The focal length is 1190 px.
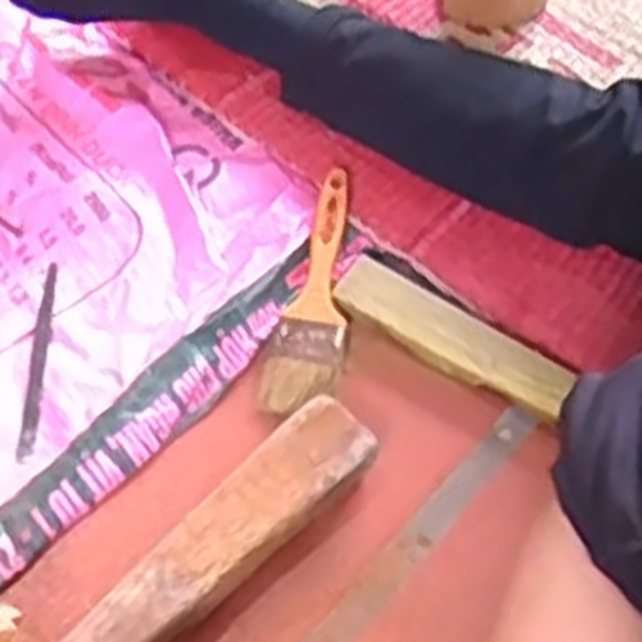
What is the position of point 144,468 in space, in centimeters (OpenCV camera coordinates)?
(-10.4, 8.6, 71.2)

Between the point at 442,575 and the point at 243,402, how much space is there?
0.159 metres

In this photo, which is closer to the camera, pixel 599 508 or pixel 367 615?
pixel 599 508

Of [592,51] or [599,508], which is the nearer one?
[599,508]

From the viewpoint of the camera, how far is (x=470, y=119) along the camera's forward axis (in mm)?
790

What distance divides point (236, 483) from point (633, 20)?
515 mm

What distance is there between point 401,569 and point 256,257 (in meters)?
0.221

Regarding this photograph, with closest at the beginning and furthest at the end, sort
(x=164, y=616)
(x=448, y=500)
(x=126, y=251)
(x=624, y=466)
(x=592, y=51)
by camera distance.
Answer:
(x=624, y=466) → (x=164, y=616) → (x=448, y=500) → (x=126, y=251) → (x=592, y=51)

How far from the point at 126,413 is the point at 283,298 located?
0.125 m

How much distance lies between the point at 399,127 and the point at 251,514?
299 mm

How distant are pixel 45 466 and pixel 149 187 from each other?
0.209 metres

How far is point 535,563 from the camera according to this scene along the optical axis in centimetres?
52.9

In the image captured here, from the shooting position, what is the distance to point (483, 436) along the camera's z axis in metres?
0.732

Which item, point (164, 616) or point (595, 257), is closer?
point (164, 616)

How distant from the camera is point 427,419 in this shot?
739 millimetres

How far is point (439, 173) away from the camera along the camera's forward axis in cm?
82.0

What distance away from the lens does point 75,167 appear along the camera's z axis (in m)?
0.816

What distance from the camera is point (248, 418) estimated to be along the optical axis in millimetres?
734

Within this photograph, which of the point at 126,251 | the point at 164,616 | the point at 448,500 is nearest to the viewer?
the point at 164,616

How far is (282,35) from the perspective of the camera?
0.819 m

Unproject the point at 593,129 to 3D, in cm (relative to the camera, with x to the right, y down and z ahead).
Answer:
(17.3, -12.2, 74.2)

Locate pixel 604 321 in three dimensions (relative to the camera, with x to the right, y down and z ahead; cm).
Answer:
(18.7, 0.1, 77.9)

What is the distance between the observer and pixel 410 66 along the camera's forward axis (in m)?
0.796
